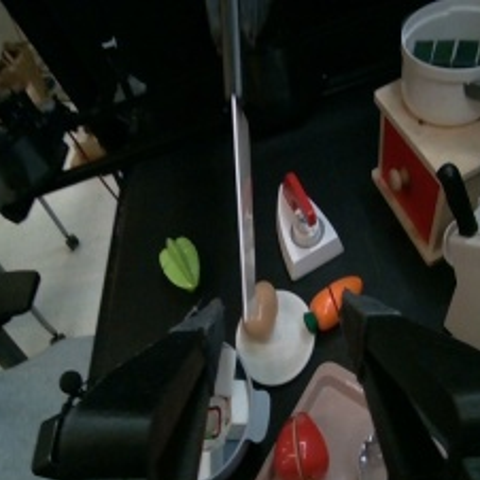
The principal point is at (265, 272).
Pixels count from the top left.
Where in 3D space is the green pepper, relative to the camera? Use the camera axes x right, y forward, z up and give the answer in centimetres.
(-11.8, 47.1, 0.8)

